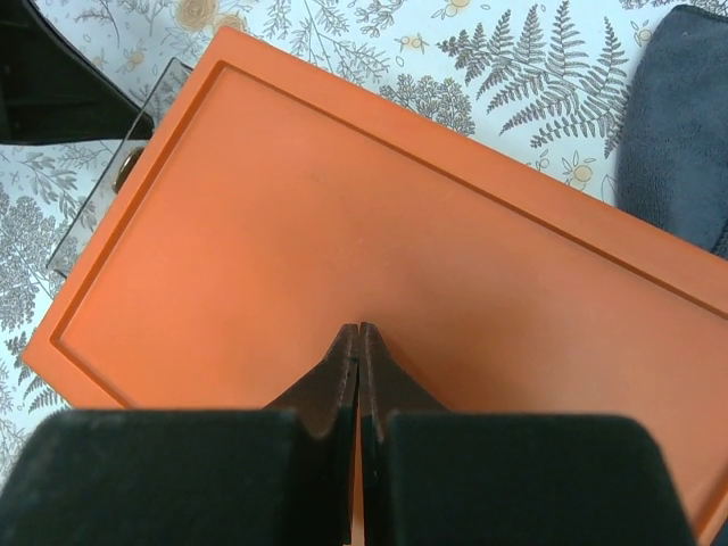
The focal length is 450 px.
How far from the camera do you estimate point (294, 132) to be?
0.551 feet

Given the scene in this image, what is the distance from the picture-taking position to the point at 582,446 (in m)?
0.032

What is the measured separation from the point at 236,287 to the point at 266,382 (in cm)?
3.7

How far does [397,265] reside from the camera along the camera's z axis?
0.151m

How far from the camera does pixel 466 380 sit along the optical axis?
0.141 meters

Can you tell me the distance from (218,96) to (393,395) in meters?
0.148

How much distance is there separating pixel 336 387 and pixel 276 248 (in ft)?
0.277

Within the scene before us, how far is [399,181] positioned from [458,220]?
25mm

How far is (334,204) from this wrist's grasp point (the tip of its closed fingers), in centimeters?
4.8

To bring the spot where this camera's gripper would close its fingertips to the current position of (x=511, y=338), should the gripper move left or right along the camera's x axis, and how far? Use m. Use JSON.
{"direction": "right", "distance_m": 0.047}

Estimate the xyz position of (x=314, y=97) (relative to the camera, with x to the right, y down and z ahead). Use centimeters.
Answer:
(-1.9, -6.7, 16.5)

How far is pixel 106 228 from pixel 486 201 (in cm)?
14.8

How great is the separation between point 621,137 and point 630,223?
0.177 m

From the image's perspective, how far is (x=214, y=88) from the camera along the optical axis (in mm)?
180

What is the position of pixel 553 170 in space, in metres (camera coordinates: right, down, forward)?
(0.121, -0.069, 0.285)

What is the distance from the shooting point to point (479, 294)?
0.470ft

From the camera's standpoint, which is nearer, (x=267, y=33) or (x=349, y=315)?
(x=349, y=315)

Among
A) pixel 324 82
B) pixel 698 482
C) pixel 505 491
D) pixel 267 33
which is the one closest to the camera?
pixel 505 491

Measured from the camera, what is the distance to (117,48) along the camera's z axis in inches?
15.23

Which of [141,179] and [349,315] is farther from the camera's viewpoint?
[141,179]

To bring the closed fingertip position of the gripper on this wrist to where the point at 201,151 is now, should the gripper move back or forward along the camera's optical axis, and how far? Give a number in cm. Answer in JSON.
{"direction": "forward", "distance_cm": 2.8}

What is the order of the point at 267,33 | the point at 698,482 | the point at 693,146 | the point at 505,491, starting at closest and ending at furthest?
the point at 505,491, the point at 698,482, the point at 693,146, the point at 267,33

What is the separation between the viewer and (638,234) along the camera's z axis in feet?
0.438

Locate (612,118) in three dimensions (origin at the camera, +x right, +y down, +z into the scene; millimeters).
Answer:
(158, -101, 282)

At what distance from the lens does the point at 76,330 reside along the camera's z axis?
0.588 feet

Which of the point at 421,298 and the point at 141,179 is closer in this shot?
the point at 421,298

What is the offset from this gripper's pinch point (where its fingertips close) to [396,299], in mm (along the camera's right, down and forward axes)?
(12, -12, 1)
